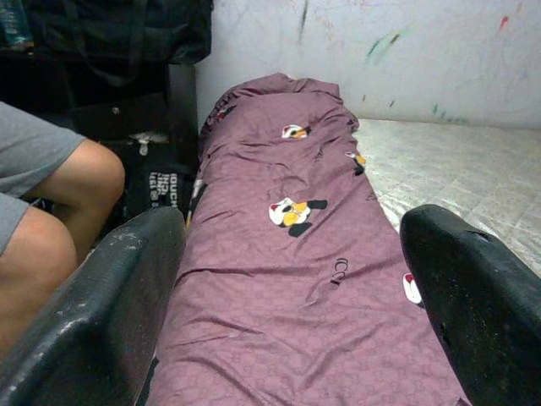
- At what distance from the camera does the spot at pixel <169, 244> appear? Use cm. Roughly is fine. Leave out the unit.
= 9
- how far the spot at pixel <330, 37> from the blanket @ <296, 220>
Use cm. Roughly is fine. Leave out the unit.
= 83
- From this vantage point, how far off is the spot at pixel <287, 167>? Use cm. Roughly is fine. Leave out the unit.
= 91
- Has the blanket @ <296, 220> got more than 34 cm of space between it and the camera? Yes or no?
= Yes.
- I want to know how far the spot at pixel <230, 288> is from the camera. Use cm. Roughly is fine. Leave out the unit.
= 57
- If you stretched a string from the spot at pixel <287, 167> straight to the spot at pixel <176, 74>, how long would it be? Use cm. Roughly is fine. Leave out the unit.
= 44
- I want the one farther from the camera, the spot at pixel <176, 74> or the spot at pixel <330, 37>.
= spot at pixel <330, 37>
